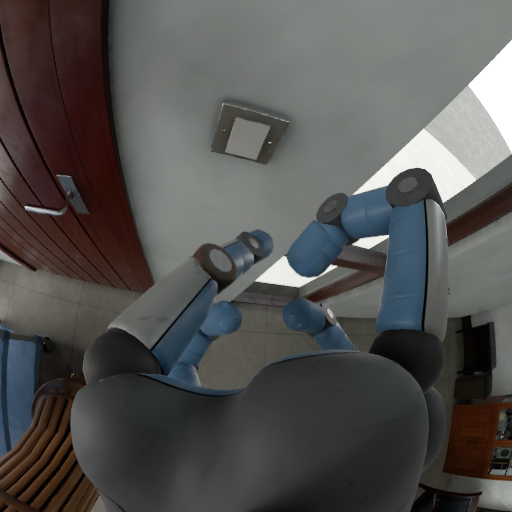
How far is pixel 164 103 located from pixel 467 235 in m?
0.85

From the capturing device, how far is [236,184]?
1.242ft

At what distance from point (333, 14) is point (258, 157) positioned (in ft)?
0.71

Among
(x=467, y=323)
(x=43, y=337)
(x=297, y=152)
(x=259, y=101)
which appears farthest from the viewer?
(x=467, y=323)

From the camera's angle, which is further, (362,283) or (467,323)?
(467,323)

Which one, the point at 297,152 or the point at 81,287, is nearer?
the point at 297,152

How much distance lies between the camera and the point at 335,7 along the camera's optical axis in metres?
0.12

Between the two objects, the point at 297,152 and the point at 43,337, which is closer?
the point at 297,152

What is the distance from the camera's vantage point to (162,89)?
0.689ft

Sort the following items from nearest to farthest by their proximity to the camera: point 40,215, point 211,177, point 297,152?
1. point 297,152
2. point 211,177
3. point 40,215

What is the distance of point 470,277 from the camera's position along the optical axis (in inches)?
29.99

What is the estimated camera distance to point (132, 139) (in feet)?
0.92

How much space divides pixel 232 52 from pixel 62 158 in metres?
0.35

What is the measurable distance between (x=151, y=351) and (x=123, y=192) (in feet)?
1.36

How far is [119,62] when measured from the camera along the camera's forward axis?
0.540ft

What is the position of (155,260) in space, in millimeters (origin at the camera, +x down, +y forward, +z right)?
(15, 735, -340)

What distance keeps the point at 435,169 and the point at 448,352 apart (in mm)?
4089

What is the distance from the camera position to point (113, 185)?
1.158 ft

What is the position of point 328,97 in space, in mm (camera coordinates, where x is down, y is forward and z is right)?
(-184, 216, 84)

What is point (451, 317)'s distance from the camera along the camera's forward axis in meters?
2.20

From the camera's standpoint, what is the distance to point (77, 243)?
2.107 ft

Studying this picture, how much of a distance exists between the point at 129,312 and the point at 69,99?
320 millimetres

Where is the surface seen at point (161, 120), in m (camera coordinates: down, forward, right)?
(-0.179, 0.254, -0.125)
